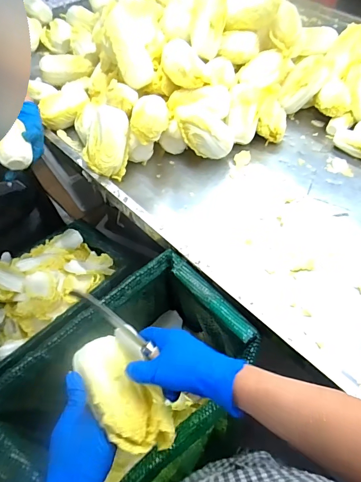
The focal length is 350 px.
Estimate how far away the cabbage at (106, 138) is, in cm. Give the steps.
Opposite edges: (118, 109), (100, 175)
Actual size ≈ 14.7 cm
Size in the image = √((118 − 100)² + (175 − 109)²) = 68 px
Distance = focal length × actual size ÷ size in the image = 350 × 14.7 ÷ 68 = 75.7 cm
